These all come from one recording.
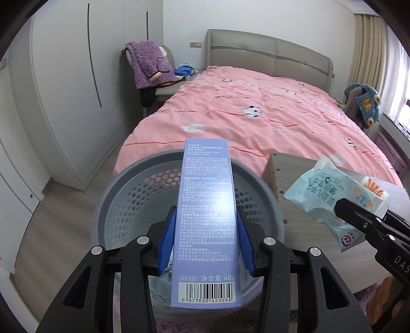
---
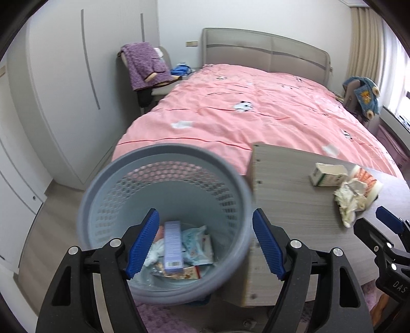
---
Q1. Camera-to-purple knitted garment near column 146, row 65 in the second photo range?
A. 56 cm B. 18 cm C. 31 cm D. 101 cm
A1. D

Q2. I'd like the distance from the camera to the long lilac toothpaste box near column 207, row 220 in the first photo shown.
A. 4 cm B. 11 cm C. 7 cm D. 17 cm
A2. B

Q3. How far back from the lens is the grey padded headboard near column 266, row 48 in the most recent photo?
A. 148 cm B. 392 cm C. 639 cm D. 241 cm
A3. A

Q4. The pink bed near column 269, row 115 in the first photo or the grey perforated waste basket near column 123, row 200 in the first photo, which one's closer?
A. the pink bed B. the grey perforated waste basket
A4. B

